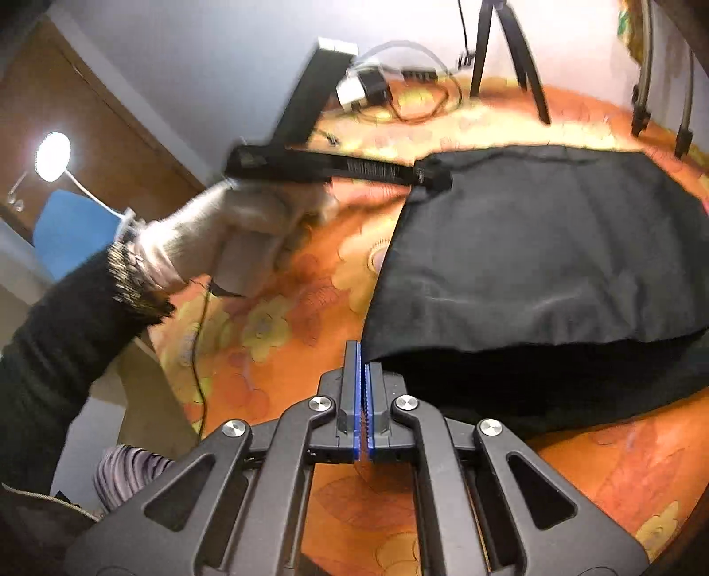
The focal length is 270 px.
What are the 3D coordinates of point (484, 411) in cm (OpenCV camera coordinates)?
(7.6, 7.9, 13.7)

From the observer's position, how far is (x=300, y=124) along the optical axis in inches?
5.97

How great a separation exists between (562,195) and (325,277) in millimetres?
232

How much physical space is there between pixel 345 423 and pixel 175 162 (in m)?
1.798

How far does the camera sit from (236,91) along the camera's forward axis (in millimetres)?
680

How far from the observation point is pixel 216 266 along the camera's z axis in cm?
20.2

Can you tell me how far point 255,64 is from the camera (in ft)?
1.765

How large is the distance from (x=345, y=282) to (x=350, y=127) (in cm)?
28.4

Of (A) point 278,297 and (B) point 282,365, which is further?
(A) point 278,297

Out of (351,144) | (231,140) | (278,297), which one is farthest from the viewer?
(231,140)

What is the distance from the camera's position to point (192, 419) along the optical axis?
246 millimetres

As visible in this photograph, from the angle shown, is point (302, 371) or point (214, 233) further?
point (302, 371)

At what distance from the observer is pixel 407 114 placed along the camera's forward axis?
1.126ft

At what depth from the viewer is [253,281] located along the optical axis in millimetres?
212

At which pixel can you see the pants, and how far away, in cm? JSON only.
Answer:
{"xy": [541, 248], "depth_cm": 16.3}

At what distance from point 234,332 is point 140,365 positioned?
3.888ft

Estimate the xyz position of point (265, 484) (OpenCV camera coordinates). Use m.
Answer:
(-0.021, 0.047, 0.047)

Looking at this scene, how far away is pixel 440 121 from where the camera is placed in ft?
1.009
